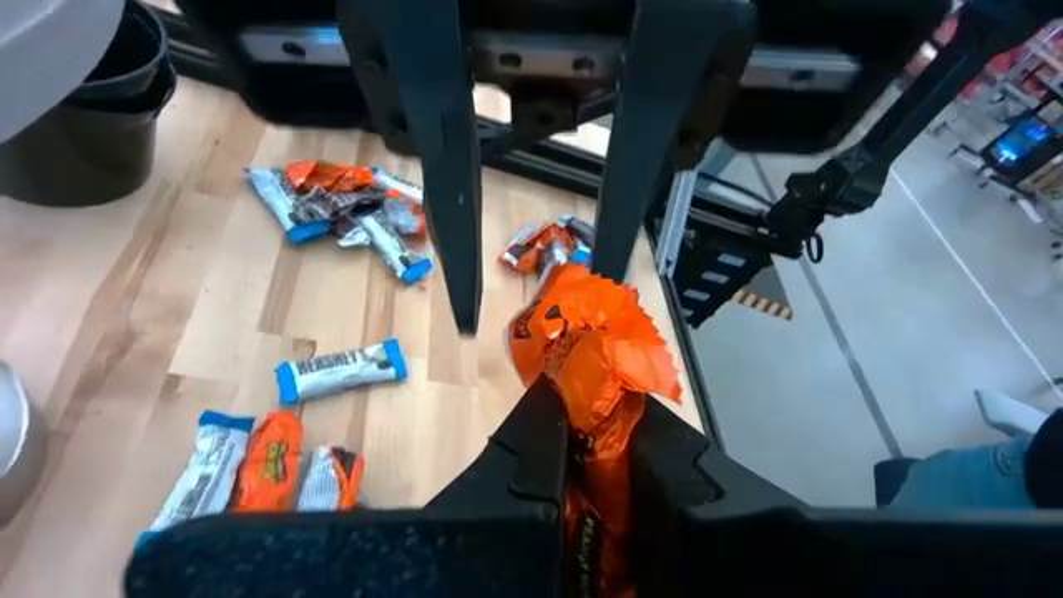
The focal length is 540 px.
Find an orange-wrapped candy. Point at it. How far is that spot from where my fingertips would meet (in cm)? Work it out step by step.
Where the fingertips would meet: at (586, 398), depth ≈ 11.0 cm
Orange-wrapped candy: at (311, 173), depth ≈ 50.0 cm
Forward = object depth - fingertip depth = 50.0 - 11.0 = 39.0 cm
Right of the fingertips ≈ -22.0 cm
Down from the fingertips ≈ -14.1 cm
Distance = √(forward² + right² + down²) = √(39.0² + (-22.0)² + (-14.1)²) = 46.9 cm
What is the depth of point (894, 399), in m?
2.325
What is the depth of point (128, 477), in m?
0.312
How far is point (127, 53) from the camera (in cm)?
38.2
